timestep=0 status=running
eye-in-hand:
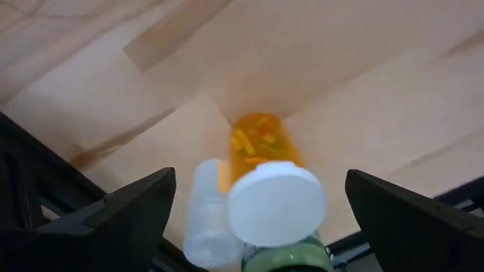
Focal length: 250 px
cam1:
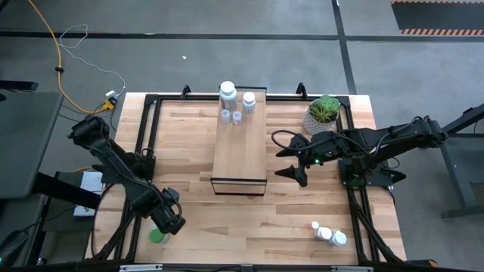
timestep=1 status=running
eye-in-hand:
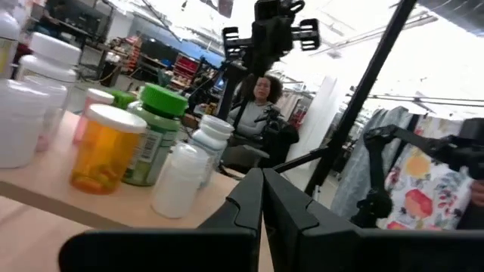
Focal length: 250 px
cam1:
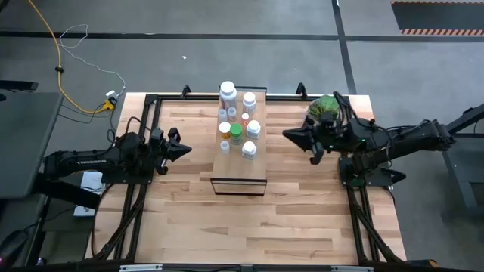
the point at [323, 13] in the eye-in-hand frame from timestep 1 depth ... 415.0 cm
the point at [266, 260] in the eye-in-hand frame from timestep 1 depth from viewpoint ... 23.1 cm
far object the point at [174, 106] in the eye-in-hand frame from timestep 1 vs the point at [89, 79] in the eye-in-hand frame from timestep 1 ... the point at [89, 79] in the eye-in-hand frame from timestep 1
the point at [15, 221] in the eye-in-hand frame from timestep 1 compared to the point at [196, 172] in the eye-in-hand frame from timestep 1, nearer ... the point at [196, 172] in the eye-in-hand frame from timestep 1
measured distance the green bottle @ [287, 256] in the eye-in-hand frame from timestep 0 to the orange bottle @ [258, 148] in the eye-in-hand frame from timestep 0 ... 6.3 cm
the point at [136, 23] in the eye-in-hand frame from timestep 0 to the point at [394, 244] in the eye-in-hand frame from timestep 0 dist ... 14.8 cm
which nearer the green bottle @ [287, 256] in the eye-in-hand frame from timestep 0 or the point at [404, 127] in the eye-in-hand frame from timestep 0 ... the green bottle @ [287, 256] in the eye-in-hand frame from timestep 0
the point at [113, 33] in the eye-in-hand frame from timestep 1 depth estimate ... 498.8 cm
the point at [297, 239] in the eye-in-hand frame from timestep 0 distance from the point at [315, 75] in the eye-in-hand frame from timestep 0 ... 9.4 cm
